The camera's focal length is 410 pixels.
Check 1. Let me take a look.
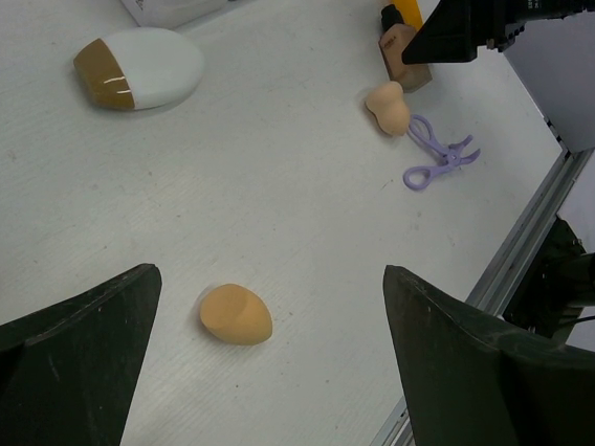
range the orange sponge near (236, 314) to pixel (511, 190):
427 millimeters
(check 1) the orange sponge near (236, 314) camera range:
281 millimeters
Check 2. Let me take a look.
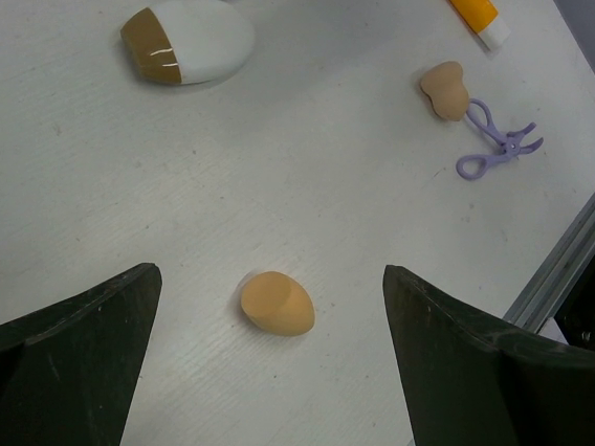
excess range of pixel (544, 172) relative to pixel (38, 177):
231 millimeters
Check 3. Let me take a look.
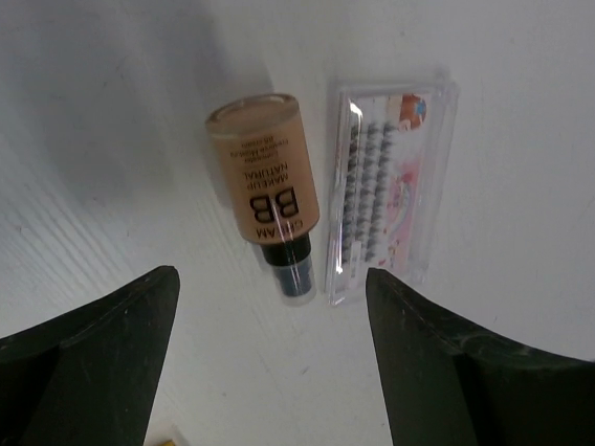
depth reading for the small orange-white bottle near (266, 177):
153 millimeters
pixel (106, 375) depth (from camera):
90 millimeters
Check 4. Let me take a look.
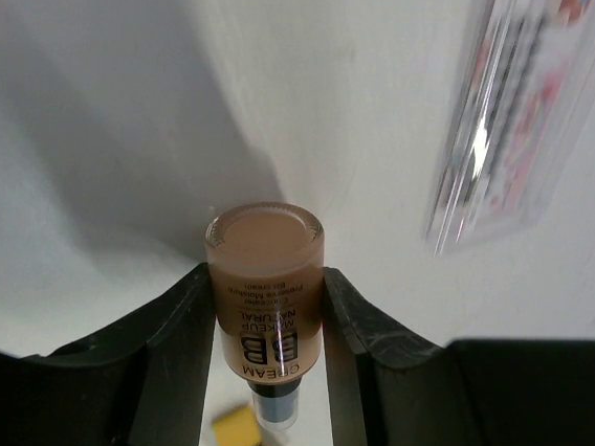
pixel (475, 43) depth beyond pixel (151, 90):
35 millimeters
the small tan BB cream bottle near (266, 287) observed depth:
115 millimeters
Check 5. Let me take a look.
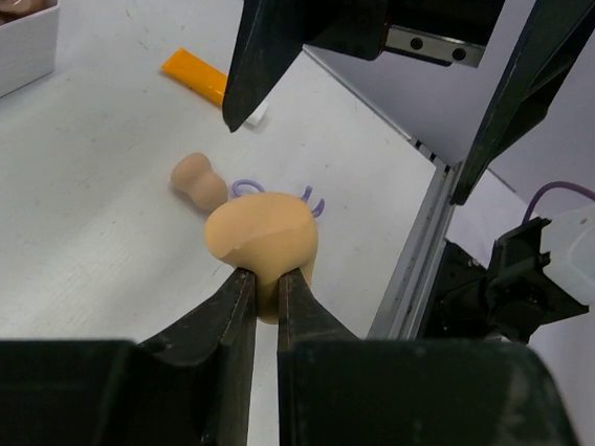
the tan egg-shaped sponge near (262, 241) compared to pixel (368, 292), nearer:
The tan egg-shaped sponge near (262, 241)
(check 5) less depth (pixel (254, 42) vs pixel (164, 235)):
Pixel (254, 42)
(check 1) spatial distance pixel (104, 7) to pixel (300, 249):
252 millimeters
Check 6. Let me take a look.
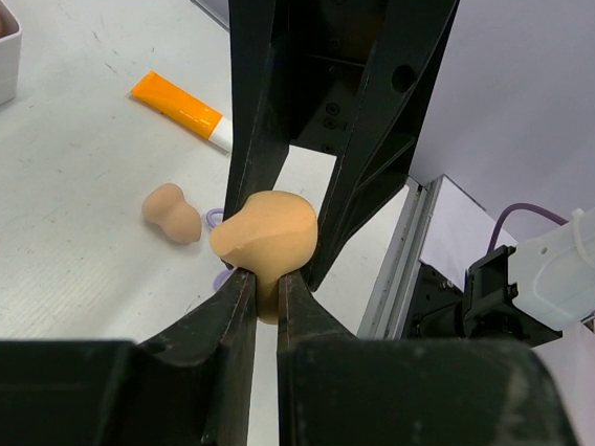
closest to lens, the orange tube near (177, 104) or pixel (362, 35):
Pixel (362, 35)
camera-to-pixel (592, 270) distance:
301 millimeters
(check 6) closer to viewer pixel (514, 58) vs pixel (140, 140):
Pixel (140, 140)
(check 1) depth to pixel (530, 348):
74 millimeters
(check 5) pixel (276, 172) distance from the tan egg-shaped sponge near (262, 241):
323 millimeters
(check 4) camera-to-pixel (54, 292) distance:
135 millimeters
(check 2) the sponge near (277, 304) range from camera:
270 millimeters
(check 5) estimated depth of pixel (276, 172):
444 millimeters
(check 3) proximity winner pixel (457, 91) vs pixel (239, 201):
Pixel (239, 201)
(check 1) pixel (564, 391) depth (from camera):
54 millimeters
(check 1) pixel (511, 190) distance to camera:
541 millimeters
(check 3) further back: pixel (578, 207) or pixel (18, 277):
Pixel (578, 207)
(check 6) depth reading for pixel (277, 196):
138 millimeters
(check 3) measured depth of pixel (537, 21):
216 millimeters
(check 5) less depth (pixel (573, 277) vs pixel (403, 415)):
Pixel (403, 415)
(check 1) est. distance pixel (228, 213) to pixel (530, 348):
280 millimeters
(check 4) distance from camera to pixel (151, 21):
103 millimeters
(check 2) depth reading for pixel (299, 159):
337 millimeters
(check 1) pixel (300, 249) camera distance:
361 millimeters
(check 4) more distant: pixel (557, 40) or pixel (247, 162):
Pixel (557, 40)
